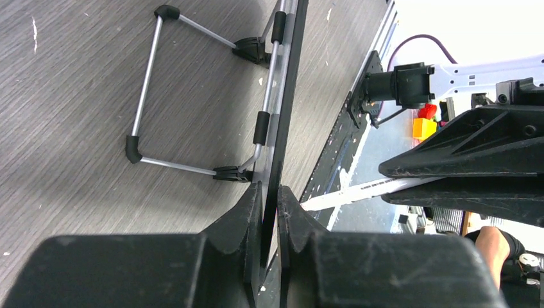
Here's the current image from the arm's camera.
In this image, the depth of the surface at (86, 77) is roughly 22.7 cm.
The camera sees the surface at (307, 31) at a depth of 45.9 cm.
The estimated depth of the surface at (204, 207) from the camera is 32.4 cm.
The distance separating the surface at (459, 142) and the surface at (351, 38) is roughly 47.3 cm.
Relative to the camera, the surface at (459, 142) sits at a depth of 17.4 cm.
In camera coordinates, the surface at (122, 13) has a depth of 24.5 cm.
